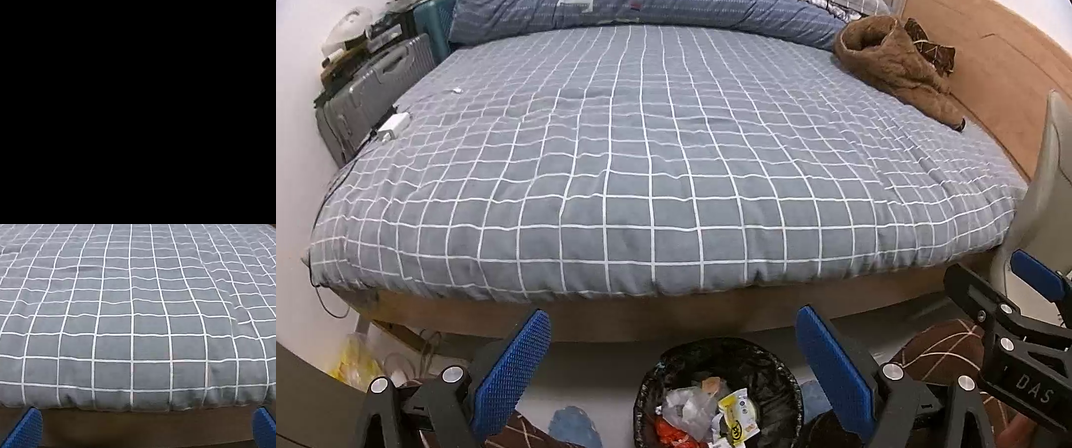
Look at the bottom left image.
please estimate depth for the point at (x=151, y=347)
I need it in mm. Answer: 337 millimeters.
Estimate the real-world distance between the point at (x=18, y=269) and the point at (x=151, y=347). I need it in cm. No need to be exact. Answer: They're about 32 centimeters apart.
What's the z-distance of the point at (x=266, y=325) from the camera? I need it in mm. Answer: The depth is 379 millimeters.
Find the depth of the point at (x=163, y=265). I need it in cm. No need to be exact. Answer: 49 centimeters.
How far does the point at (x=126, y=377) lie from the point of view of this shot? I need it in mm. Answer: Around 326 millimeters.
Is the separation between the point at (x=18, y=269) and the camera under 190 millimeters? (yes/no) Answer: no
